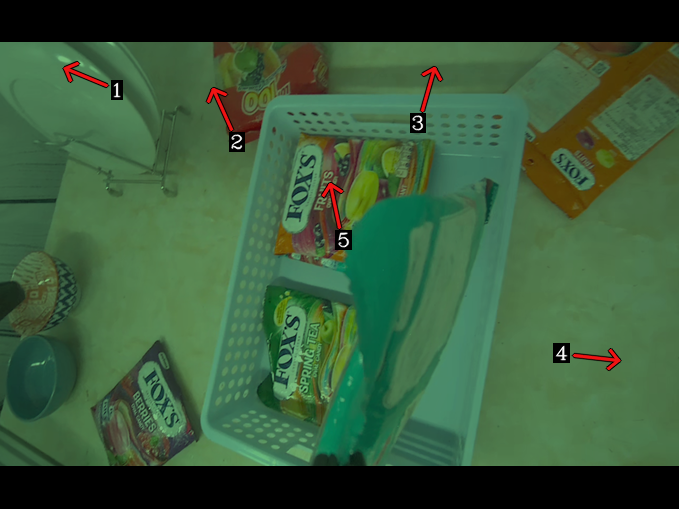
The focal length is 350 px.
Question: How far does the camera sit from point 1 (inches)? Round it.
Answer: Along the camera's viewing axis, point 1 is 15 inches out.

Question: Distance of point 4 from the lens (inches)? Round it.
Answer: The z-distance from the camera to point 4 is 12 inches.

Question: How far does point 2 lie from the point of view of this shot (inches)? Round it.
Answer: The photo places point 2 at a depth of 21 inches.

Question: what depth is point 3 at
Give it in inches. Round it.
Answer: From the viewpoint of this photo, point 3 is 16 inches away.

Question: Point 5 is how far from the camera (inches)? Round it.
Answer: Point 5 sits 15 inches from the camera.

